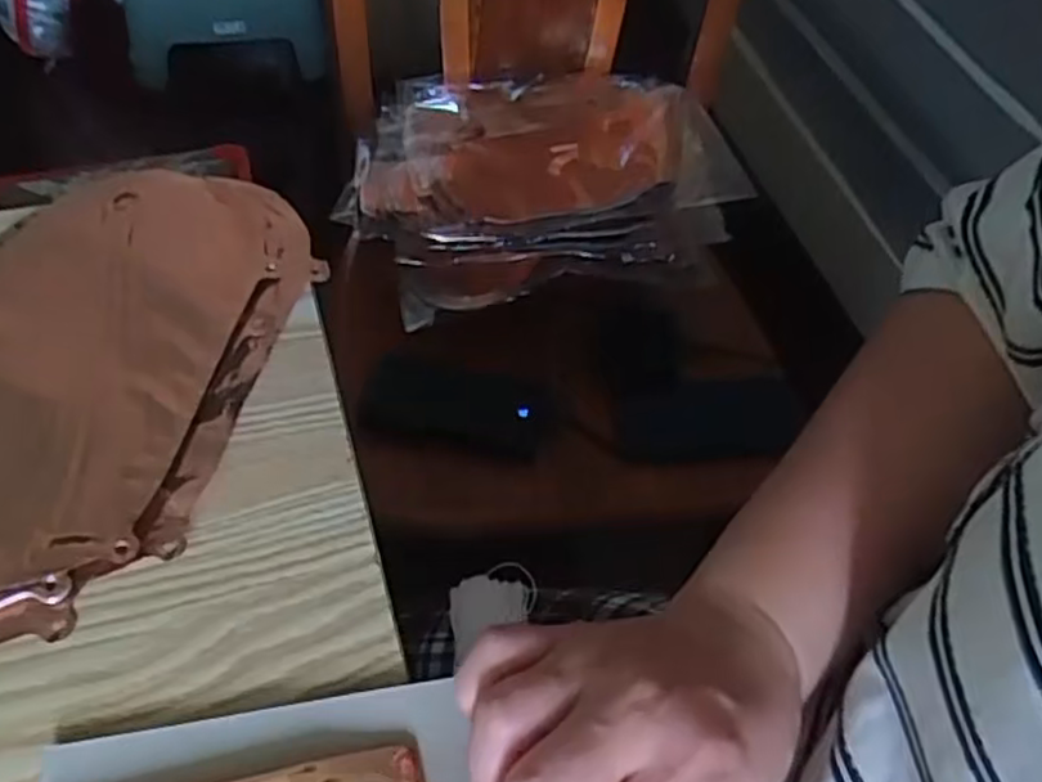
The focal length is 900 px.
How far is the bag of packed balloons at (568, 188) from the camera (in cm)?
85.1
